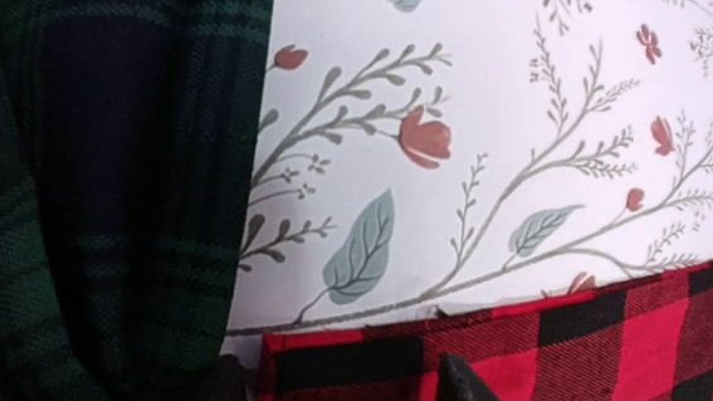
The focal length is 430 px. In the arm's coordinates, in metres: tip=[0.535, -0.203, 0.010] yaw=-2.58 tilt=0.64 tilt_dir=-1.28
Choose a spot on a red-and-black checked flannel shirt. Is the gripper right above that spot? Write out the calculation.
Red-and-black checked flannel shirt: pixel (570, 366)
Going straight down, the gripper lands at: (335, 365)
Gap right in the picture ≈ 0.075 m
Gap up in the picture ≈ -0.012 m
Picture right, in the arm's axes = (cos(yaw), sin(yaw)) = (cos(-2.58), sin(-2.58)) = (-0.846, -0.533)
Picture up, in the arm's axes = (-sin(yaw), cos(yaw)) = (0.533, -0.846)
Move = gap right × picture right + gap up × picture up = 0.075 × (-0.846, -0.533) + (-0.012) × (0.533, -0.846) = (-0.070, -0.030) m
Goal = tip + move = (0.535, -0.203) + (-0.070, -0.030) = (0.465, -0.233) m
Length of the move = √((-0.070)² + (-0.030)²) = 0.076 m
Lined up (within 0.02 m)? 0.076 ≥ 0.02, so no
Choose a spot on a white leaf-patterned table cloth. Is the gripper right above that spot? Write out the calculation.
White leaf-patterned table cloth: pixel (507, 113)
Going straight down, the gripper lands at: (335, 365)
Gap right in the picture ≈ 0.053 m
Gap up in the picture ≈ 0.069 m
Picture right, in the arm's axes = (cos(yaw), sin(yaw)) = (cos(-2.58), sin(-2.58)) = (-0.846, -0.533)
Picture up, in the arm's axes = (-sin(yaw), cos(yaw)) = (0.533, -0.846)
Move = gap right × picture right + gap up × picture up = 0.053 × (-0.846, -0.533) + 0.069 × (0.533, -0.846) = (-0.008, -0.087) m
Goal = tip + move = (0.535, -0.203) + (-0.008, -0.087) = (0.527, -0.290) m
Length of the move = √((-0.008)² + (-0.087)²) = 0.087 m
Lined up (within 0.02 m)? 0.087 ≥ 0.02, so no
